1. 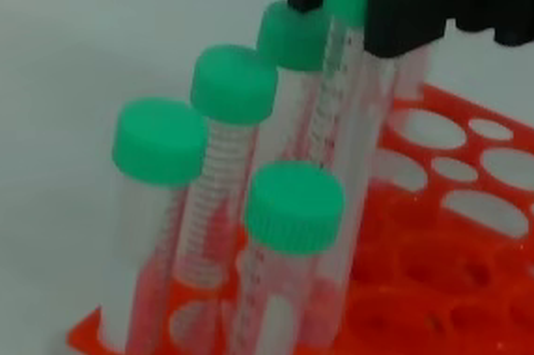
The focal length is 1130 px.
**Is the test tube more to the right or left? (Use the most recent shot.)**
left

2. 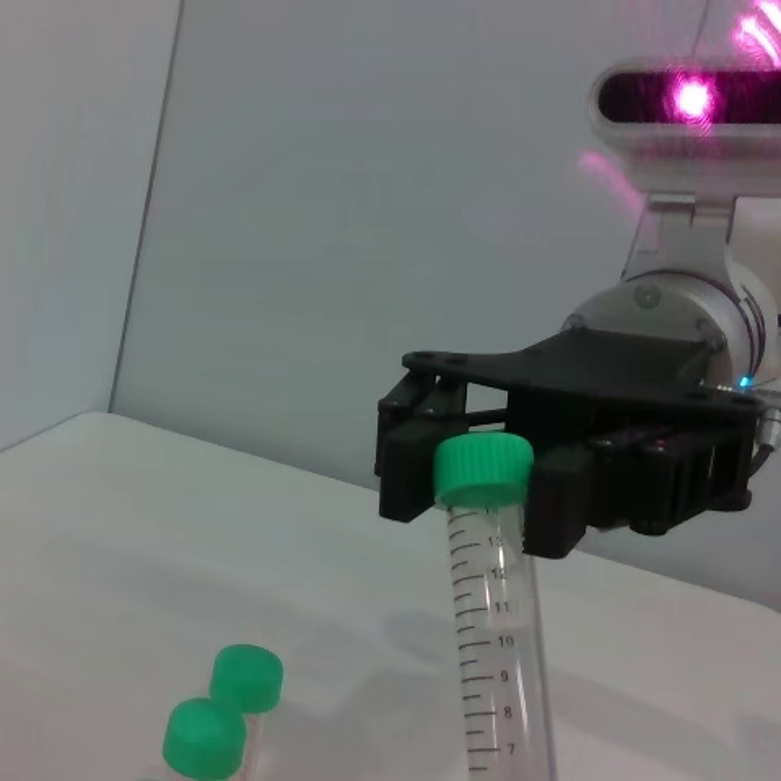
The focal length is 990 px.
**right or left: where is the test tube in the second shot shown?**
left

